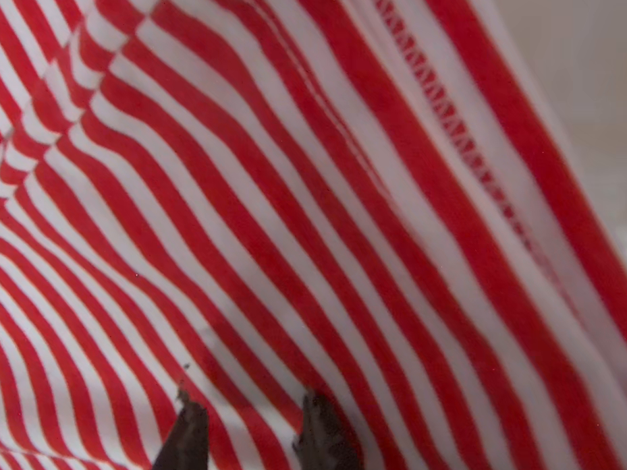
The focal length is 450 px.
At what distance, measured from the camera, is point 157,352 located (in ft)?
0.361

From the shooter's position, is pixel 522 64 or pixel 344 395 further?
pixel 344 395

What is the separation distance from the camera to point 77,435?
0.419 ft

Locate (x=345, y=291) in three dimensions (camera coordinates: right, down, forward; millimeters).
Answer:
(5, 10, 91)

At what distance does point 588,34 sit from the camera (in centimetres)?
6.9

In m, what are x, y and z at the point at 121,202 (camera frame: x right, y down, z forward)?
(-0.043, -0.007, 0.096)

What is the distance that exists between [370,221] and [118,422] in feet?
0.284

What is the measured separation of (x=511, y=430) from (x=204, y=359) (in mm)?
62

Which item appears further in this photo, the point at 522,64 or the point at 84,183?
the point at 84,183

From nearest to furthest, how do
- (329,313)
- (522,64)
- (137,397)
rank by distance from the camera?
(522,64) < (329,313) < (137,397)

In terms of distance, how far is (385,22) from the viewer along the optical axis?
0.072 meters

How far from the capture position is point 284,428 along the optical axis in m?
0.105

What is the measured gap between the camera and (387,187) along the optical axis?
0.081 m

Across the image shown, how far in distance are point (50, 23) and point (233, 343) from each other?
76 mm

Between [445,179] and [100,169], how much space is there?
0.070 meters

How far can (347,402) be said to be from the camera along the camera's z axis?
100 mm

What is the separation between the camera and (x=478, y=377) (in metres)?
0.091

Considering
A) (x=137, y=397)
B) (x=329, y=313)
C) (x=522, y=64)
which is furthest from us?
(x=137, y=397)

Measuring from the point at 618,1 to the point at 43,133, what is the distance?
0.109m

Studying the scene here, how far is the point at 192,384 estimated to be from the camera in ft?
0.360

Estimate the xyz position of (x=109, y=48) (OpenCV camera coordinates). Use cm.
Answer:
(-4.1, -3.5, 8.4)

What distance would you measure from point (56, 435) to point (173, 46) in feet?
0.365

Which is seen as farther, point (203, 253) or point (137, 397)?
point (137, 397)
